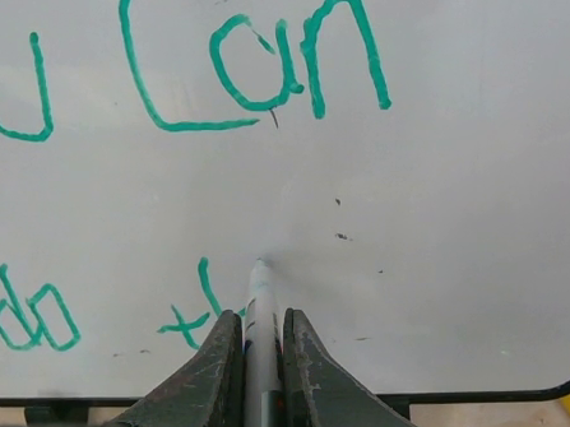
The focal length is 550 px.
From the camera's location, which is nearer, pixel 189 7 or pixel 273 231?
pixel 189 7

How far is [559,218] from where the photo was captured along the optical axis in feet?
0.605

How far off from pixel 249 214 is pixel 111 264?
0.063m

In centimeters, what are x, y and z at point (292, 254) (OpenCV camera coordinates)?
(0.3, 1.5, 20.5)

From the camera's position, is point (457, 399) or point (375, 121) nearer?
point (375, 121)

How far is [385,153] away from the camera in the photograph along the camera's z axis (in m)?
0.182

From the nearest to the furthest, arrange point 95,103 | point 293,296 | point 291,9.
1. point 291,9
2. point 95,103
3. point 293,296

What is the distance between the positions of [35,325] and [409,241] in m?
0.166

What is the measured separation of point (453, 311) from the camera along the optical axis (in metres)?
0.207

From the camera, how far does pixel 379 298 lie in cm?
20.9

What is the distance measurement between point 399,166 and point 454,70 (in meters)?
0.034

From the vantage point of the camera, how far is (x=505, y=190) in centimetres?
18.3

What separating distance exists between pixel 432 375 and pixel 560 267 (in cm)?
6.7

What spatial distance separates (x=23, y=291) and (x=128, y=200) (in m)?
0.071

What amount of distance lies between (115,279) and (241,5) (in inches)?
4.66

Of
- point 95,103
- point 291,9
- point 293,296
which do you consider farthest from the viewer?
point 293,296

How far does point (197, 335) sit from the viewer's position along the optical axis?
23.0cm

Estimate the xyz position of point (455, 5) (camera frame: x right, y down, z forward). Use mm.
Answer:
(48, -59, 159)

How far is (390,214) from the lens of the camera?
7.57 inches

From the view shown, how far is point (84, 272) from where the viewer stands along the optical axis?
0.222m

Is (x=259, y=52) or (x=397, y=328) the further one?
(x=397, y=328)

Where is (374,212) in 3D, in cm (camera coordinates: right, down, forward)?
(3.1, 0.0, 19.3)

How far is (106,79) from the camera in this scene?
0.183 meters
